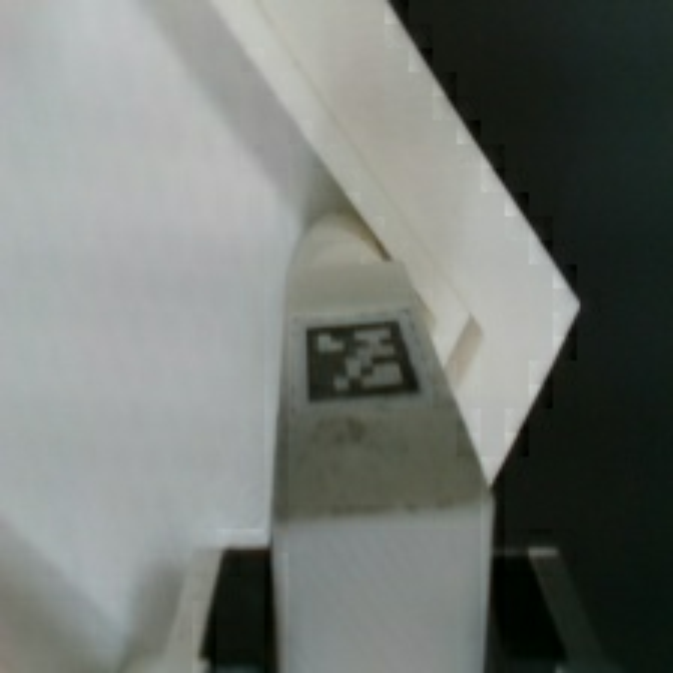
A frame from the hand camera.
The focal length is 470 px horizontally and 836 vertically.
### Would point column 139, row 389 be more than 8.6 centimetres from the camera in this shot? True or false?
True

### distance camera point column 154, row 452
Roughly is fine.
Approx. 17 centimetres

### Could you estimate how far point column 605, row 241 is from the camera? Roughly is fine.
Approx. 16 centimetres

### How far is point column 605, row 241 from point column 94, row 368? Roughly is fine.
Approx. 17 centimetres

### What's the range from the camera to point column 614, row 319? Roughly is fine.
Approx. 17 centimetres

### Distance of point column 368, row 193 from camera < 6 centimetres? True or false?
False

